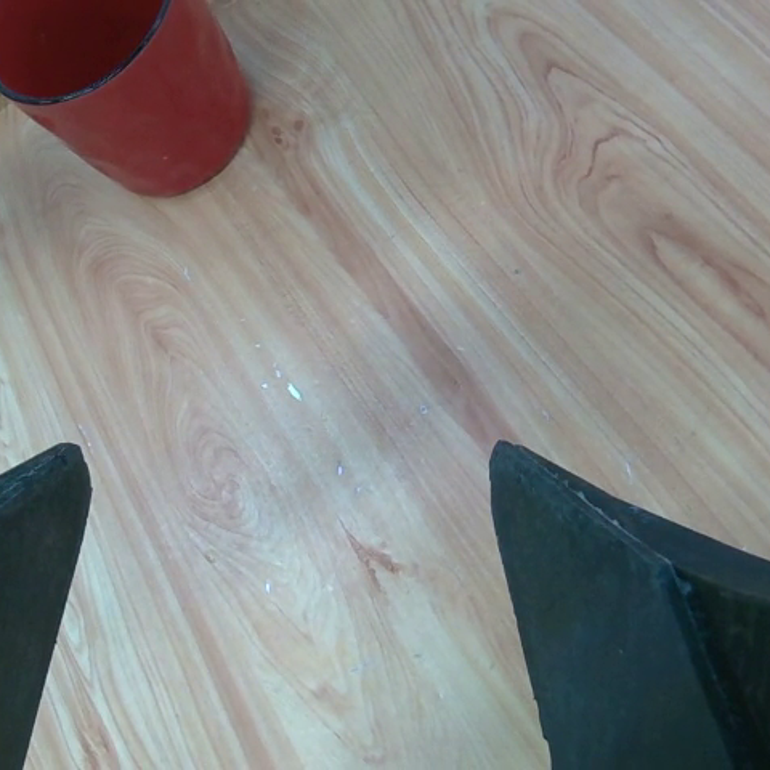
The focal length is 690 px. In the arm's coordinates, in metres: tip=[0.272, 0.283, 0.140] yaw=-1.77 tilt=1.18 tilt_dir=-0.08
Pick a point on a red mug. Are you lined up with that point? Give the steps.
Red mug: pixel (162, 71)
Where the gripper would land, going straight down: (375, 517)
Offset right in the image ≈ -0.059 m
Offset up in the image ≈ 0.161 m
Image right, in the arm's axes = (cos(yaw), sin(yaw)) = (cos(-1.77), sin(-1.77)) = (-0.198, -0.980)
Image up, in the arm's axes = (-sin(yaw), cos(yaw)) = (0.980, -0.198)
Move = offset right × image right + offset up × image up = -0.059 × (-0.198, -0.980) + 0.161 × (0.980, -0.198) = (0.169, 0.026) m
Goal = tip + move = (0.272, 0.283) + (0.169, 0.026) = (0.441, 0.309) m
Length of the move = √(0.169² + 0.026²) = 0.171 m
Lined up (within 0.02 m)? 0.171 ≥ 0.02, so no
